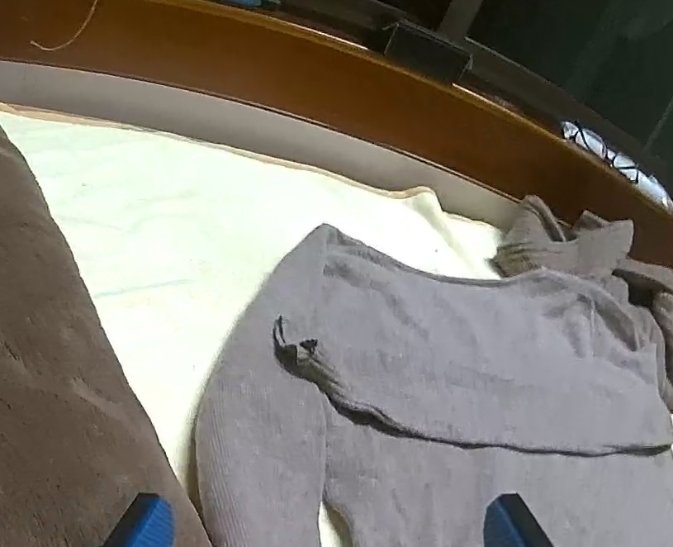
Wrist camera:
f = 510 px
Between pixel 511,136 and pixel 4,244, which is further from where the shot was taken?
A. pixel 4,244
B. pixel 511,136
B
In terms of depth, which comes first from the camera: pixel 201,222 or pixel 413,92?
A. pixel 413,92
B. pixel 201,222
B
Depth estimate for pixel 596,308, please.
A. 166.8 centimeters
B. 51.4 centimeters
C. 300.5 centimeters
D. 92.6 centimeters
B
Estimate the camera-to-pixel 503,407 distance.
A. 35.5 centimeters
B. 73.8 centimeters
A
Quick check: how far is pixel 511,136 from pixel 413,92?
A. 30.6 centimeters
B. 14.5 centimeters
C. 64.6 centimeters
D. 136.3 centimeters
B
